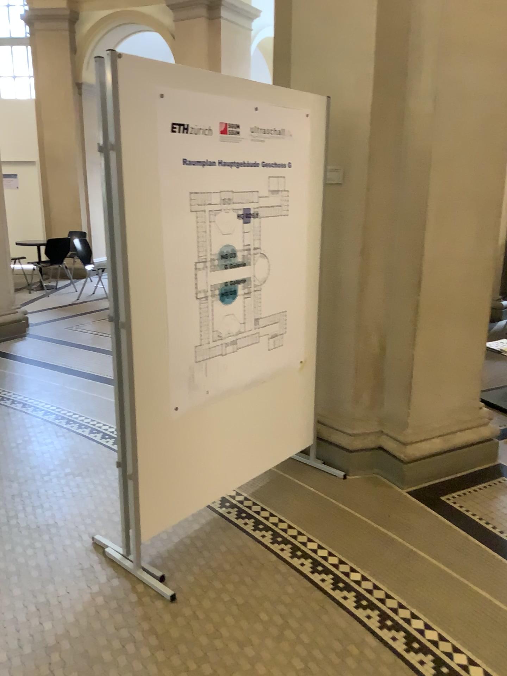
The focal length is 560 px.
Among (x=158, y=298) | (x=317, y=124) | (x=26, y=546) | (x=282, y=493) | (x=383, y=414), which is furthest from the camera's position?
(x=383, y=414)

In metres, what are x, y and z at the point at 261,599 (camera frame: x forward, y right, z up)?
(2.14, 0.03, -1.00)

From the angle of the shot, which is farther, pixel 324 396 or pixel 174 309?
pixel 324 396

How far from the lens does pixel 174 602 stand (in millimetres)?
2125

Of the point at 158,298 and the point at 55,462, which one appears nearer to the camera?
the point at 158,298

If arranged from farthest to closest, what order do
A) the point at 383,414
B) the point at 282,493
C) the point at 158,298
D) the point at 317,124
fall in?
the point at 383,414, the point at 282,493, the point at 317,124, the point at 158,298

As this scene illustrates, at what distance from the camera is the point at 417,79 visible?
261cm

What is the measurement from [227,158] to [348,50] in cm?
100

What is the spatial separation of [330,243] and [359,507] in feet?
4.41

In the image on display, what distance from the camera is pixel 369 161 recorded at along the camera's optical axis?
9.12 ft

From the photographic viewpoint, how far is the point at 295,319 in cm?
281

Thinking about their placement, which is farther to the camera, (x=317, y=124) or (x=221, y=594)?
(x=317, y=124)

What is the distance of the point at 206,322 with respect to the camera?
2305 mm

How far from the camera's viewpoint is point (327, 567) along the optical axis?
91.1 inches

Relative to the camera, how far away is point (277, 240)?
2.57 m

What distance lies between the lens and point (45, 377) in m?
4.62

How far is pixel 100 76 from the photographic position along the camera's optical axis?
1.86 meters

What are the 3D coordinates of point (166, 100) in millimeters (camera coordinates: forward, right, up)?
(1966, -309, 826)

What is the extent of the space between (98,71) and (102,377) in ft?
9.95

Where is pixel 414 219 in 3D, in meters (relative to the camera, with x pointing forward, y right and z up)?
(2.76, 0.79, 0.57)

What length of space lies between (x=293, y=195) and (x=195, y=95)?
71 cm

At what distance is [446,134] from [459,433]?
5.24 feet

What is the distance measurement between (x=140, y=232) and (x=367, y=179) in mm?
1344
